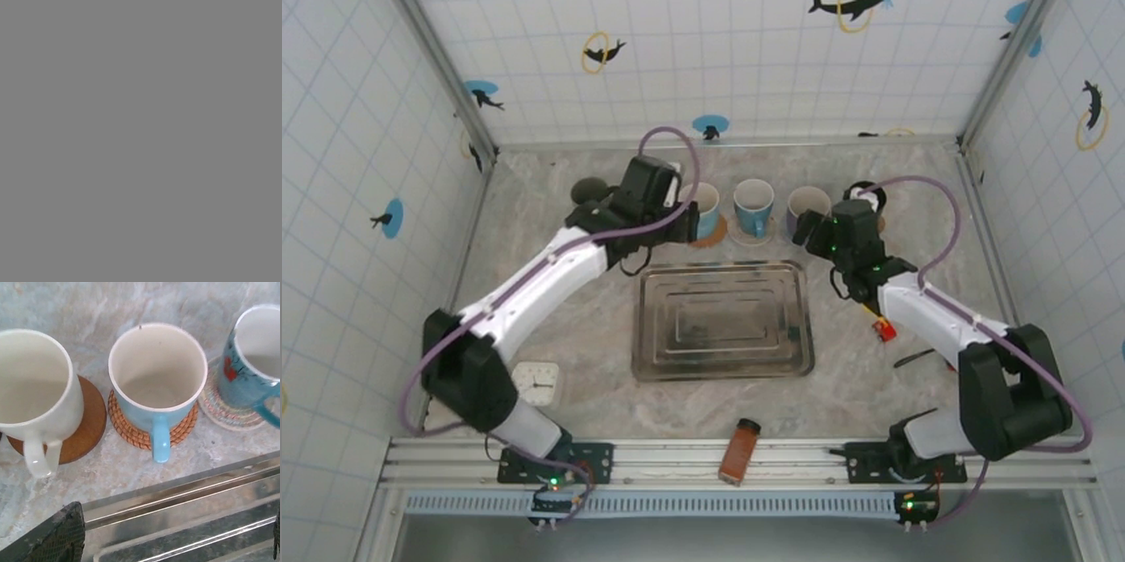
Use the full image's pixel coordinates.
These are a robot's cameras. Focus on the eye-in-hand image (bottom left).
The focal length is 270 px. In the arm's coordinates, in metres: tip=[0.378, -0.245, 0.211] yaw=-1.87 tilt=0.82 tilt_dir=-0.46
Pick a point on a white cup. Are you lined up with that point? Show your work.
White cup: pixel (23, 391)
Going straight down, the gripper lands at: (148, 515)
Error right in the picture ≈ -0.127 m
Error up in the picture ≈ 0.114 m
Picture right, in the arm's axes = (cos(yaw), sin(yaw)) = (cos(-1.87), sin(-1.87)) = (-0.295, -0.956)
Picture up, in the arm's axes = (-sin(yaw), cos(yaw)) = (0.956, -0.295)
Move = error right × picture right + error up × picture up = -0.127 × (-0.295, -0.956) + 0.114 × (0.956, -0.295) = (0.146, 0.088) m
Goal = tip + move = (0.378, -0.245) + (0.146, 0.088) = (0.524, -0.157) m
Length of the move = √(0.146² + 0.088²) = 0.170 m
Lined up (within 0.02 m)? 0.170 ≥ 0.02, so no
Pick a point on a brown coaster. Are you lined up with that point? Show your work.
Brown coaster: pixel (89, 420)
Going straight down, the gripper lands at: (148, 515)
Error right in the picture ≈ -0.069 m
Error up in the picture ≈ 0.101 m
Picture right, in the arm's axes = (cos(yaw), sin(yaw)) = (cos(-1.87), sin(-1.87)) = (-0.295, -0.956)
Picture up, in the arm's axes = (-sin(yaw), cos(yaw)) = (0.956, -0.295)
Move = error right × picture right + error up × picture up = -0.069 × (-0.295, -0.956) + 0.101 × (0.956, -0.295) = (0.117, 0.036) m
Goal = tip + move = (0.378, -0.245) + (0.117, 0.036) = (0.495, -0.209) m
Length of the move = √(0.117² + 0.036²) = 0.122 m
Lined up (within 0.02 m)? 0.122 ≥ 0.02, so no
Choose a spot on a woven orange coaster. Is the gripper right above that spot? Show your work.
Woven orange coaster: pixel (181, 432)
Going straight down, the gripper lands at: (148, 515)
Error right in the picture ≈ 0.037 m
Error up in the picture ≈ 0.092 m
Picture right, in the arm's axes = (cos(yaw), sin(yaw)) = (cos(-1.87), sin(-1.87)) = (-0.295, -0.956)
Picture up, in the arm's axes = (-sin(yaw), cos(yaw)) = (0.956, -0.295)
Move = error right × picture right + error up × picture up = 0.037 × (-0.295, -0.956) + 0.092 × (0.956, -0.295) = (0.077, -0.063) m
Goal = tip + move = (0.378, -0.245) + (0.077, -0.063) = (0.455, -0.308) m
Length of the move = √(0.077² + (-0.063)²) = 0.099 m
Lined up (within 0.02 m)? 0.099 ≥ 0.02, so no
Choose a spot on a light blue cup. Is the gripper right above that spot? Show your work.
Light blue cup: pixel (157, 380)
Going straight down, the gripper lands at: (148, 515)
Error right in the picture ≈ 0.006 m
Error up in the picture ≈ 0.150 m
Picture right, in the arm's axes = (cos(yaw), sin(yaw)) = (cos(-1.87), sin(-1.87)) = (-0.295, -0.956)
Picture up, in the arm's axes = (-sin(yaw), cos(yaw)) = (0.956, -0.295)
Move = error right × picture right + error up × picture up = 0.006 × (-0.295, -0.956) + 0.150 × (0.956, -0.295) = (0.142, -0.050) m
Goal = tip + move = (0.378, -0.245) + (0.142, -0.050) = (0.520, -0.295) m
Length of the move = √(0.142² + (-0.050)²) = 0.151 m
Lined up (within 0.02 m)? 0.151 ≥ 0.02, so no
